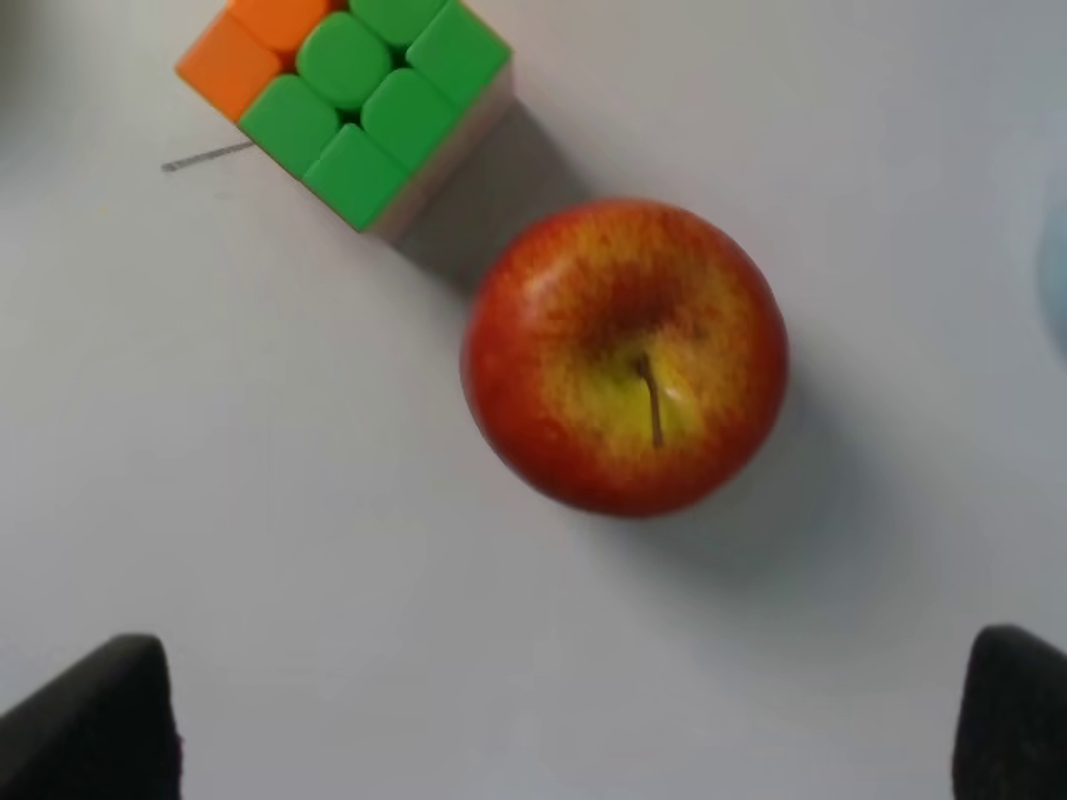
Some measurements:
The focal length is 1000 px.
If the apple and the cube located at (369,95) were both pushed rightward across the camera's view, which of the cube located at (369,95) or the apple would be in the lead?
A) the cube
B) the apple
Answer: B) the apple
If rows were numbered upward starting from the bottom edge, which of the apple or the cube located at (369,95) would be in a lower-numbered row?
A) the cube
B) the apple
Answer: B) the apple
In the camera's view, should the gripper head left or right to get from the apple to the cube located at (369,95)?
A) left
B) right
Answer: A) left
